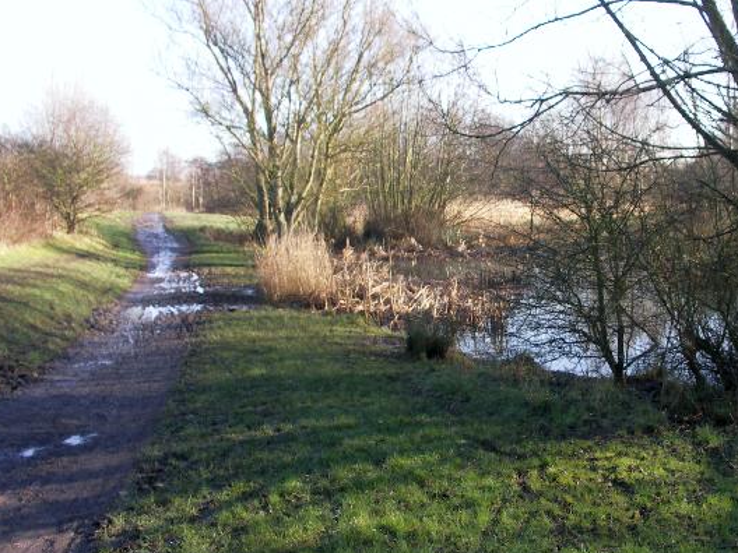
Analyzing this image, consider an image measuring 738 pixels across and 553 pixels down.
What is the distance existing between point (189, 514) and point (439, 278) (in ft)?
49.4

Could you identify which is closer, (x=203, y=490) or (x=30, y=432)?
(x=203, y=490)

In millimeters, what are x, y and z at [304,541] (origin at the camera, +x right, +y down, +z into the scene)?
(-425, 1734, 4405)

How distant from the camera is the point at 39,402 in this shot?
802 cm

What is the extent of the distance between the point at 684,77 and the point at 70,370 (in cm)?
855

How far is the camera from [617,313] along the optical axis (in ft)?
25.2

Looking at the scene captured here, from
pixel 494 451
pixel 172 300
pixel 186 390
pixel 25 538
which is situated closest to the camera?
pixel 25 538

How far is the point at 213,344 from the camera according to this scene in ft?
36.0

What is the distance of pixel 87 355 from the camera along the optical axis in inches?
422

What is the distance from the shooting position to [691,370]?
734 centimetres

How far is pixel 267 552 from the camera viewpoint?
169 inches

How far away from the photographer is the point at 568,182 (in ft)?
24.3

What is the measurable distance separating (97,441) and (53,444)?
41 cm

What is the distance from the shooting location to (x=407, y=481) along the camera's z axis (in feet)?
17.2

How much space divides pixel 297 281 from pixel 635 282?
29.0 ft

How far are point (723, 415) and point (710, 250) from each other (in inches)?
67.5

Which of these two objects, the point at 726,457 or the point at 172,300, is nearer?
the point at 726,457

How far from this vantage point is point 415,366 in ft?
30.3

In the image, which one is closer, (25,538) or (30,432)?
(25,538)

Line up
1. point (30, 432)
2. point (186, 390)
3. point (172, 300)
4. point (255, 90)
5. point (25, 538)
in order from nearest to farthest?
point (25, 538), point (30, 432), point (186, 390), point (172, 300), point (255, 90)

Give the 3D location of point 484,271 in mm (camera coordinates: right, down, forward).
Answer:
(2377, -101, 13821)

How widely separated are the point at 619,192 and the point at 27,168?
25.5 meters

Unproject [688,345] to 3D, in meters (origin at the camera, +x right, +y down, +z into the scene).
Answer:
(3.44, 0.74, 7.18)
